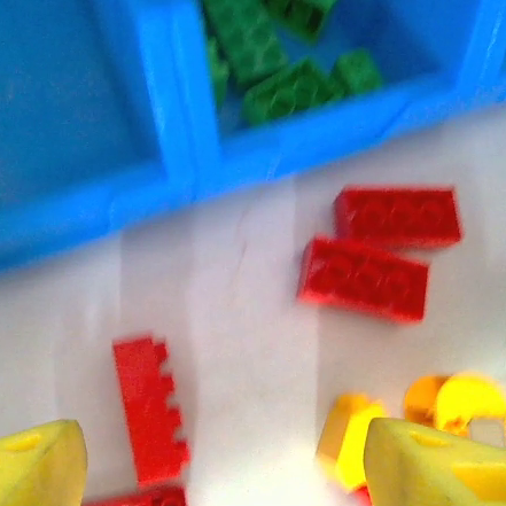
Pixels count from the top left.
Operator: what move, relative to the hand itself, reaches the green lego at pixel (241,23)
Use a full sentence.
Robot: The fingertips will meet the green lego at pixel (241,23) after a gripper-frame move of 1.1 cm to the right, 9.1 cm up and 22.8 cm forward.
Operator: what move, relative to the hand itself, reaches the small red lego at pixel (160,456)
Use a full sentence.
Robot: The fingertips will meet the small red lego at pixel (160,456) after a gripper-frame move of 2.7 cm to the left, 8.2 cm down and 7.1 cm forward.
